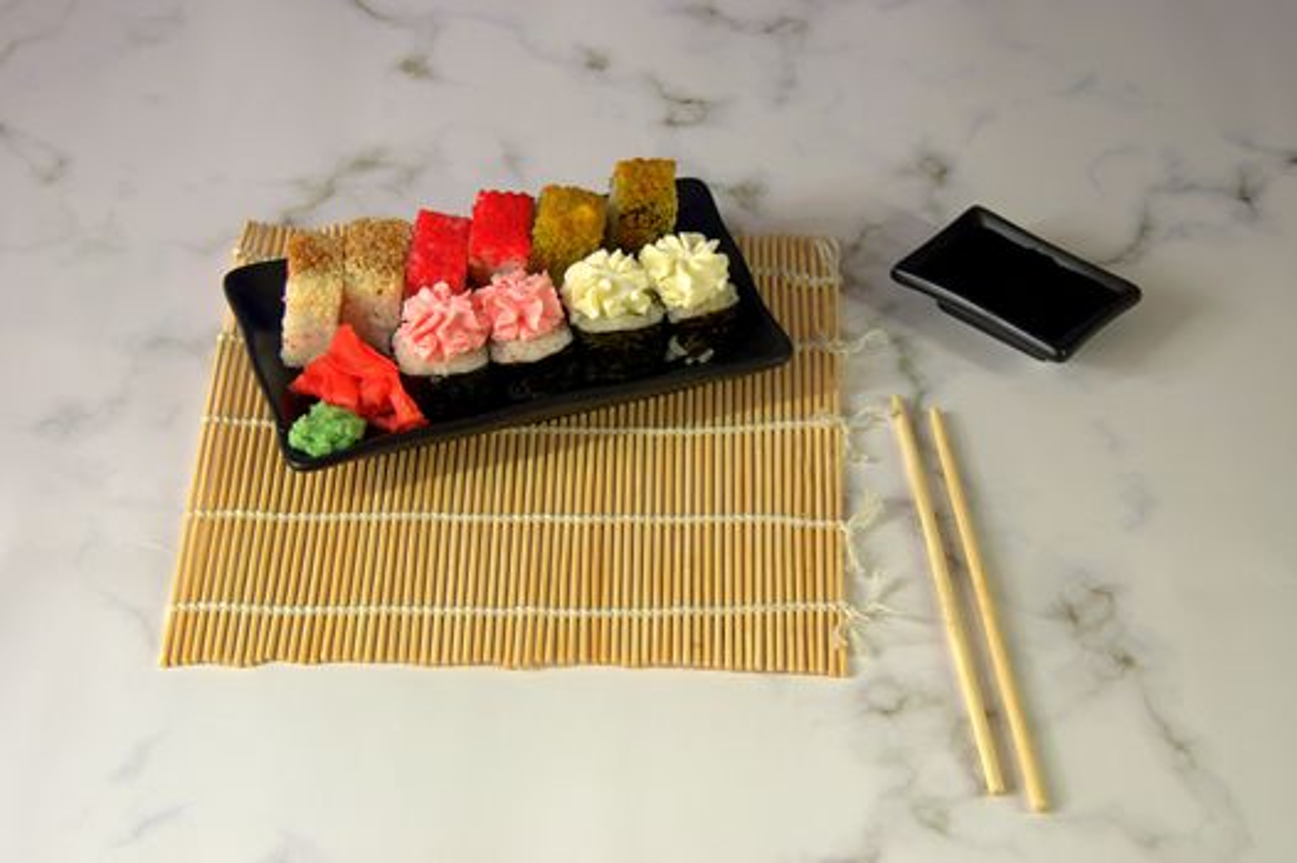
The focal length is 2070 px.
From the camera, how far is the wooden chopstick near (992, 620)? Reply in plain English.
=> Estimated at 29.3 inches.
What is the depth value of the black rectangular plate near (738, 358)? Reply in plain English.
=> The black rectangular plate near (738, 358) sits about 31.1 inches away.
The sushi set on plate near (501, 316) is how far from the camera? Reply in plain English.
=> 30.4 inches, roughly.
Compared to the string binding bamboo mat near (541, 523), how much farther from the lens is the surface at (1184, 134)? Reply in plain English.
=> 5.3 inches, approximately.
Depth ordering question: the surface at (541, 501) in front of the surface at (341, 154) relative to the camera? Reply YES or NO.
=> YES
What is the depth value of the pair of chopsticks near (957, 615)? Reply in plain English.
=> I'd estimate 29.5 inches.
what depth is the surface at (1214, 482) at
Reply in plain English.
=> Roughly 31.1 inches.
